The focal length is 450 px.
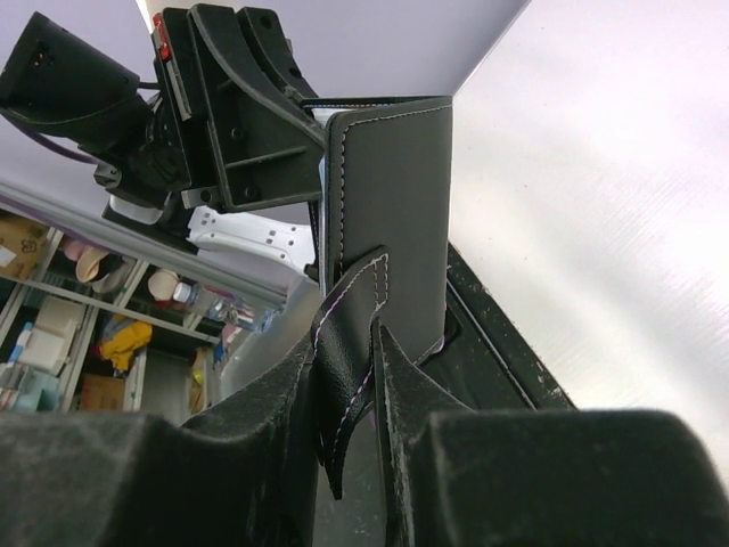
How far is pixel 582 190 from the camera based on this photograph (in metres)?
0.443

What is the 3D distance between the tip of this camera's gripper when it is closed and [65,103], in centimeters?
22.1

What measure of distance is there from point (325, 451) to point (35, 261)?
253.5 centimetres

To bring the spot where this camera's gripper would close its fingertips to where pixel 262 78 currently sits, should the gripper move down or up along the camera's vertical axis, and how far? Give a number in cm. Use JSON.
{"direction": "up", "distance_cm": 11.4}

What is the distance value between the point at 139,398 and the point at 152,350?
0.616 meters

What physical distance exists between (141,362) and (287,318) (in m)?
1.894

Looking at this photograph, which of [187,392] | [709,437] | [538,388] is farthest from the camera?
[187,392]

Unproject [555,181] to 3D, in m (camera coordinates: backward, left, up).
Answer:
(-0.473, -0.200, 0.100)

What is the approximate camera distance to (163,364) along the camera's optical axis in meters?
2.754

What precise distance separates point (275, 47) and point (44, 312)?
2.530 meters

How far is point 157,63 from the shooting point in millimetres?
222

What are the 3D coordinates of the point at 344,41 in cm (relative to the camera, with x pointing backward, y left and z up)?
(-64.4, 3.3, 34.0)

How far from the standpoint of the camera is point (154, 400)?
254.4 cm

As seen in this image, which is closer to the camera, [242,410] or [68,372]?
[242,410]

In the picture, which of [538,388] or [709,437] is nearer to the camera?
[709,437]

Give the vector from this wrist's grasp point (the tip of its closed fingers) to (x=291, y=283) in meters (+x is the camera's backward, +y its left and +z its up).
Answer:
(-0.710, 0.141, 0.006)

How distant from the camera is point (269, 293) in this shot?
2.749 ft

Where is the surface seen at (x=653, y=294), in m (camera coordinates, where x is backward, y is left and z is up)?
(-0.357, -0.230, -0.015)

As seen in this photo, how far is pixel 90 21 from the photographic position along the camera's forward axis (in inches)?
21.64

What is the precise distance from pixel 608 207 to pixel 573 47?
0.778ft

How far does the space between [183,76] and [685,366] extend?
1.229 ft

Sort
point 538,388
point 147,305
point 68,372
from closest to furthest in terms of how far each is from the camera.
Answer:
point 538,388
point 68,372
point 147,305

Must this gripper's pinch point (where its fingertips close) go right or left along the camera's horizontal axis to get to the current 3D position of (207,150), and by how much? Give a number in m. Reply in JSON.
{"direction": "left", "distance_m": 0.080}

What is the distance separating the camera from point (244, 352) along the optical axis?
914mm

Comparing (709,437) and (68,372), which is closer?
(709,437)

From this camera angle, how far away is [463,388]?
0.468 metres

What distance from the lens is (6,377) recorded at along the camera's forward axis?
6.186ft
